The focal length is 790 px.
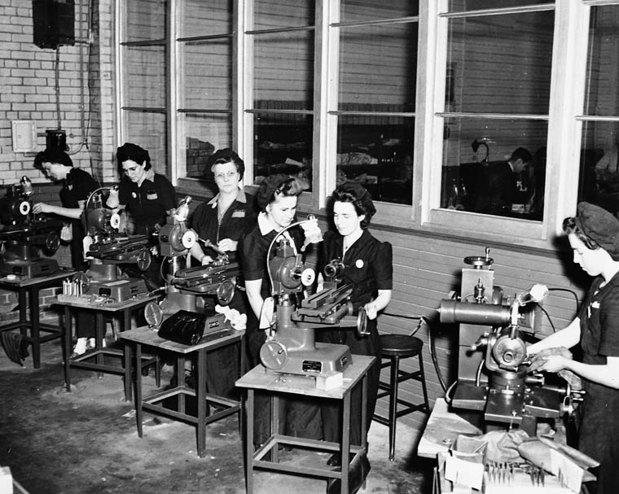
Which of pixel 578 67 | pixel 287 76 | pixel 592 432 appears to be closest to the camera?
pixel 592 432

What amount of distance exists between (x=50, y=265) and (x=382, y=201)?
283cm

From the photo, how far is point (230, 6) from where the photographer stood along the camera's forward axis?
662 centimetres

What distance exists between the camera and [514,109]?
5.05 m

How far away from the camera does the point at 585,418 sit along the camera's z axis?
329 cm

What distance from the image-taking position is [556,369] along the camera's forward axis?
3182 mm

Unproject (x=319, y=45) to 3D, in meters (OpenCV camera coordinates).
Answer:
(0.07, -1.43, 5.59)

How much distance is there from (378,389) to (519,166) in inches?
64.5

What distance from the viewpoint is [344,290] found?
13.6ft

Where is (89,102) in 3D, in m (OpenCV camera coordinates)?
(-2.14, -1.41, 7.70)

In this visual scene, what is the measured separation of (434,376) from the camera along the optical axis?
512cm

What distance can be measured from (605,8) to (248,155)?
9.80ft

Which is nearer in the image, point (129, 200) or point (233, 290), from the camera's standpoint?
point (233, 290)

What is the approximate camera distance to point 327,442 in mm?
4363

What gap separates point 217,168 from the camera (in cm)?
523

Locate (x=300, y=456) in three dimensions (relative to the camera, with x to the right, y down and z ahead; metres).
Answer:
(-0.05, 1.29, 4.85)

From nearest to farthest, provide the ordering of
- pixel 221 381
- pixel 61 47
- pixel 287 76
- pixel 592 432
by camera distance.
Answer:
pixel 592 432 < pixel 221 381 < pixel 287 76 < pixel 61 47

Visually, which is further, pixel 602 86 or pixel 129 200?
pixel 129 200

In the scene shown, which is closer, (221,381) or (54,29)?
(221,381)

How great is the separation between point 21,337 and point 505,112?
4257 millimetres

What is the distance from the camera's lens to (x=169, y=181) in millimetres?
6277

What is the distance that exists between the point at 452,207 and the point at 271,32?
2108 mm

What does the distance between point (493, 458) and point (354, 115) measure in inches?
123
